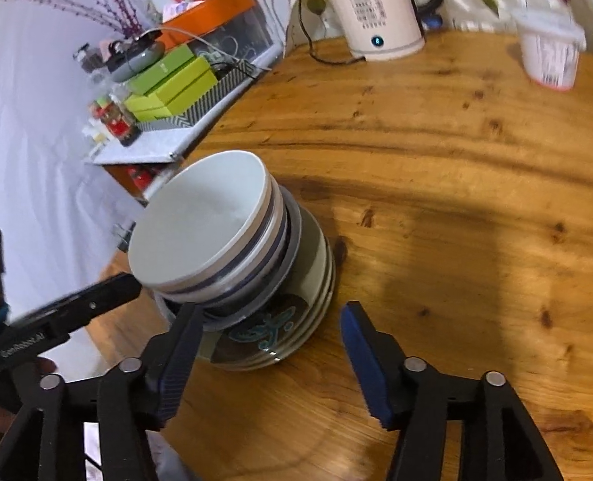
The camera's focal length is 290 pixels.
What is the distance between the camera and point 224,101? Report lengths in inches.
About 22.5 inches
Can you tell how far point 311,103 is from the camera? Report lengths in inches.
About 15.6 inches
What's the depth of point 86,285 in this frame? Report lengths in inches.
About 40.2 inches
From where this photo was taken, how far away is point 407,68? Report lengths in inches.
About 14.4 inches
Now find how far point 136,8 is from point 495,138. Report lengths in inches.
About 41.5 inches
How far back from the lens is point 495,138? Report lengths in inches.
About 9.2 inches
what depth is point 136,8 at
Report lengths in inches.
About 24.3 inches
